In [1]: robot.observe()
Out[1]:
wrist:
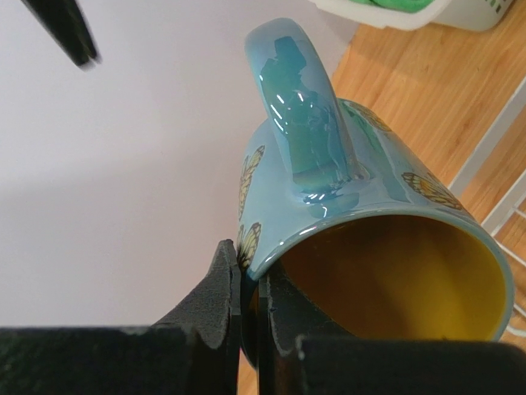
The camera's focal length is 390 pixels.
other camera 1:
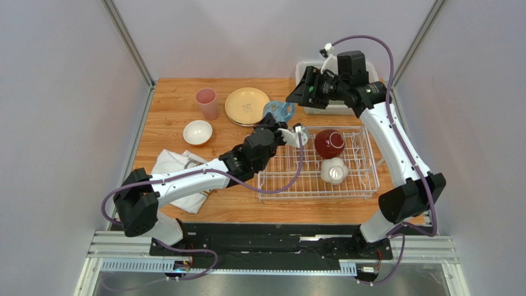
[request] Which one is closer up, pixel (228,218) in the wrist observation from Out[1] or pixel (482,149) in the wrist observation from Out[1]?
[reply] pixel (482,149) in the wrist observation from Out[1]
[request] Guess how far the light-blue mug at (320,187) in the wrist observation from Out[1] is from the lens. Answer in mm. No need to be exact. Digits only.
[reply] 110
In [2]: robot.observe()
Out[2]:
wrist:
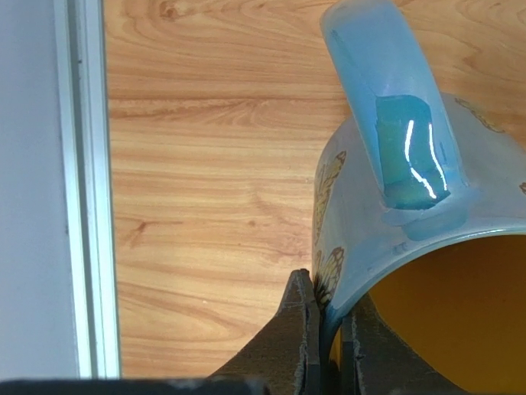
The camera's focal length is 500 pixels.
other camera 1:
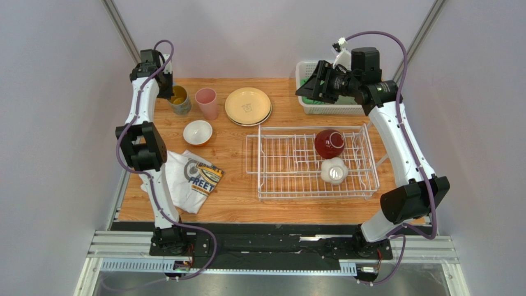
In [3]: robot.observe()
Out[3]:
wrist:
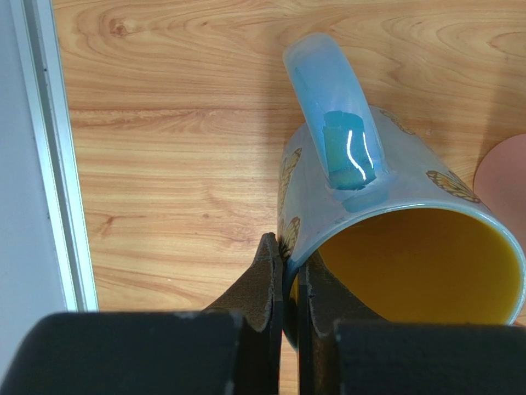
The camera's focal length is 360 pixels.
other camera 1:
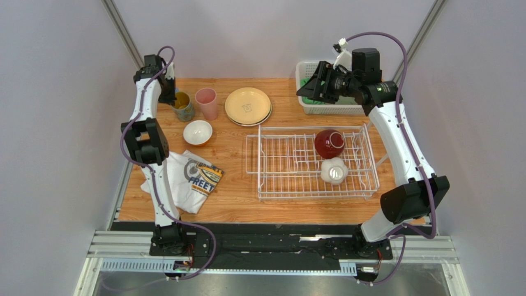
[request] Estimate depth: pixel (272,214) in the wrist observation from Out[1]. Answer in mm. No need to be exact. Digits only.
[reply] 117
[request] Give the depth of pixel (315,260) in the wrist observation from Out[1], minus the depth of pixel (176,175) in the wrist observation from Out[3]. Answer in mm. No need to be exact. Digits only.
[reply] -64
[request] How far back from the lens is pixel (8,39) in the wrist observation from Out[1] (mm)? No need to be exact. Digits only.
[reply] 452
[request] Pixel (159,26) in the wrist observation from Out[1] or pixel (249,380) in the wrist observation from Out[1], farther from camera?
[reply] pixel (159,26) in the wrist observation from Out[1]
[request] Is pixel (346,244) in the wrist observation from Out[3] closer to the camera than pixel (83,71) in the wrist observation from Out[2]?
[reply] yes
